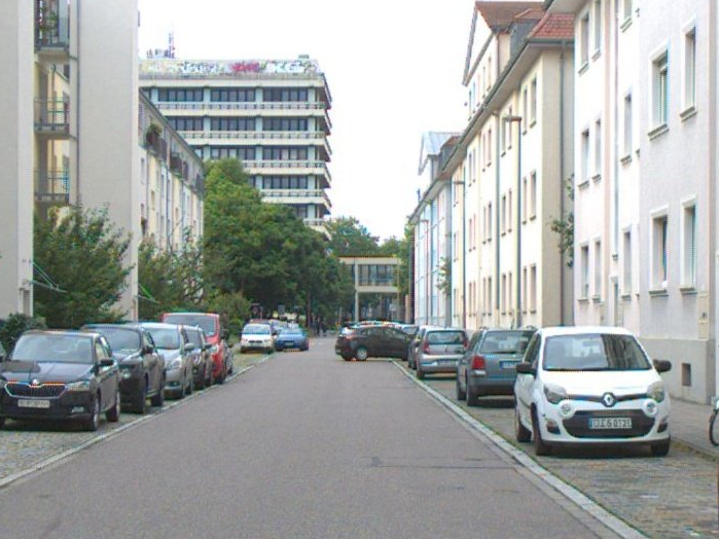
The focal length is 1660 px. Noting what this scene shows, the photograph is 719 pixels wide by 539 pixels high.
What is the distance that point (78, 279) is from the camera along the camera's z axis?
5386 cm

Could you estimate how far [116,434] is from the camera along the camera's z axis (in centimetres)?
2406

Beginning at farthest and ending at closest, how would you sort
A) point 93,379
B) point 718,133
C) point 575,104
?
point 575,104 > point 718,133 > point 93,379

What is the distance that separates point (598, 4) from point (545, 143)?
1048cm

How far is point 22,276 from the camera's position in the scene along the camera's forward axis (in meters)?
45.3

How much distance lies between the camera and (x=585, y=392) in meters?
19.5

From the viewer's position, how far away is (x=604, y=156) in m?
42.8

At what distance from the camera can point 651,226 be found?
34.1 metres

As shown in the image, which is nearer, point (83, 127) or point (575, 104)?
point (575, 104)

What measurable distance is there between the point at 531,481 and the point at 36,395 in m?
10.7

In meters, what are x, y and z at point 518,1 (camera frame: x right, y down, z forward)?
(7.42, -11.88, 77.59)

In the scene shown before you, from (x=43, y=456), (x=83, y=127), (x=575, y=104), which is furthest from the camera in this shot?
(x=83, y=127)

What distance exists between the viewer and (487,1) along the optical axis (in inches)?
3053

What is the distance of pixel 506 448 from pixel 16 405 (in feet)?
26.1

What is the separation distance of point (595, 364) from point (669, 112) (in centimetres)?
1313

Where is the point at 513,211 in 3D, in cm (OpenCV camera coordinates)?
(589, -212, 6356)

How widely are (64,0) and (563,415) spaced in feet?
175

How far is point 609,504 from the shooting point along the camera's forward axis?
14072 millimetres

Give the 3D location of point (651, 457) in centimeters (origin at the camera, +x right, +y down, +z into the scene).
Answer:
(339, 208, 1918)

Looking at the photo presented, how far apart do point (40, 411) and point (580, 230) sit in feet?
81.8

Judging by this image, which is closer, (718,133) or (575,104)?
(718,133)

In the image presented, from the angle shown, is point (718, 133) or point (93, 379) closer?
point (93, 379)

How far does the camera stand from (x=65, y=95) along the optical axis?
77568 mm
